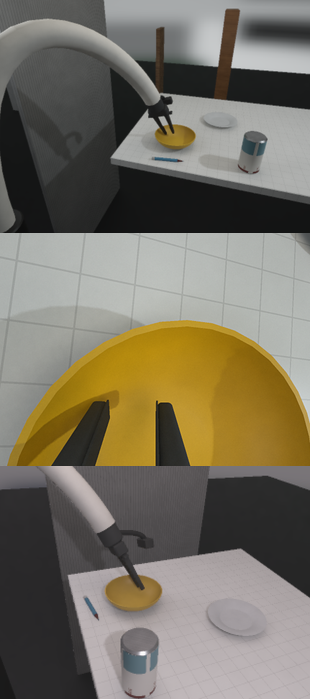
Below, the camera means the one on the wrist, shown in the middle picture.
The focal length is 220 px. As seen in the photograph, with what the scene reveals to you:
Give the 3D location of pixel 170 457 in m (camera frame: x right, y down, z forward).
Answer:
(0.005, 0.037, 0.073)

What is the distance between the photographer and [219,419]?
0.142 metres

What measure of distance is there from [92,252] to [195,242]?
2.77 inches

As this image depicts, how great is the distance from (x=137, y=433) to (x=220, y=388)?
5.9cm

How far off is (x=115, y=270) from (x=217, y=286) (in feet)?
0.236

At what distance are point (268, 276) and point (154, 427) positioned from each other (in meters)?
0.142

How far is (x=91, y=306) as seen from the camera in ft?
0.416

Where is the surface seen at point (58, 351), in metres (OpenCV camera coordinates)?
(-0.054, 0.001, 0.120)

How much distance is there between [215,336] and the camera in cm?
11.0

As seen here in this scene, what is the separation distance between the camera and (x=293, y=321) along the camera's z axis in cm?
17.3

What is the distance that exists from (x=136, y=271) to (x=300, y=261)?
141mm

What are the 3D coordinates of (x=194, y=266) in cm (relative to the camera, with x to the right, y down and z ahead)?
(2.7, -5.6, 14.9)

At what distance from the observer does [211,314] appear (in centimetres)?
15.0

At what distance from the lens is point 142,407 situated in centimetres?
12.7

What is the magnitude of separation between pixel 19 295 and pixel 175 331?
8.5cm

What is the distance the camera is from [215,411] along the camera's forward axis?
141mm

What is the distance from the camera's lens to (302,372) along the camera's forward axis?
0.564ft

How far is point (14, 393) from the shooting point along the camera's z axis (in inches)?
4.42
